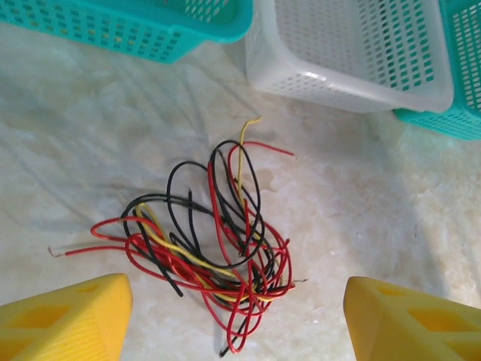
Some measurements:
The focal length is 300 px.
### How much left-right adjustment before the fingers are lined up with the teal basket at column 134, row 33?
0.084 meters to the left.

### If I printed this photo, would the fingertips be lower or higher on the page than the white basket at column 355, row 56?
Lower.

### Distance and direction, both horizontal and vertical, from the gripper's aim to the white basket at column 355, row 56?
0.174 meters to the right, 0.050 meters up.

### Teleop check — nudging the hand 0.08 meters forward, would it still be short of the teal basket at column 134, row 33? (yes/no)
Yes.

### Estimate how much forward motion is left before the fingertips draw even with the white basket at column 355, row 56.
0.408 meters.

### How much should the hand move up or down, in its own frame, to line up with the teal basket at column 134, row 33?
0.076 meters up.

